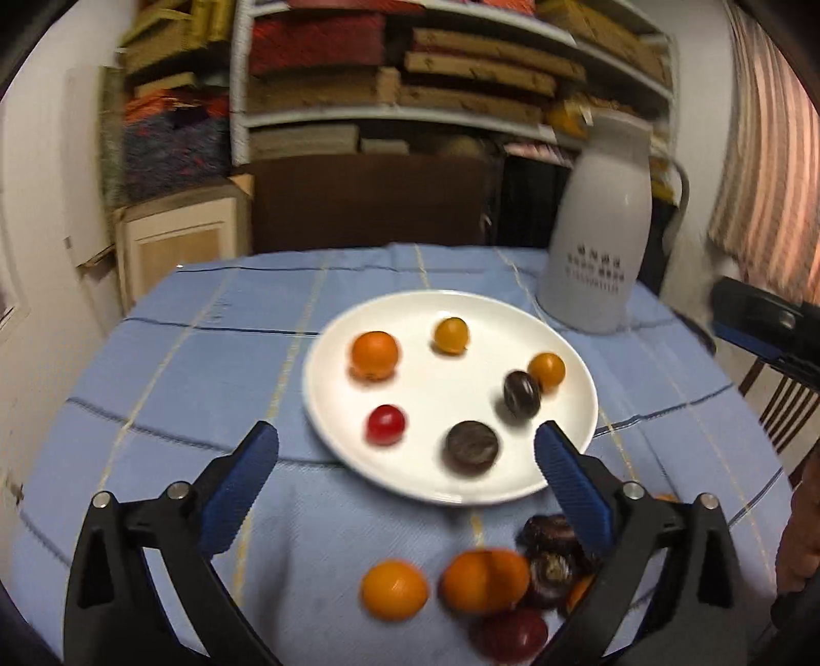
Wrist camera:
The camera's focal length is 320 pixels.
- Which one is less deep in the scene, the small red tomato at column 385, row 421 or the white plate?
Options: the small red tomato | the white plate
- the small red tomato
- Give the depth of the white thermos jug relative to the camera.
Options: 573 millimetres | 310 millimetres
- 310 millimetres
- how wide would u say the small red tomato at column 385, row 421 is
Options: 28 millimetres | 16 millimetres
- 28 millimetres
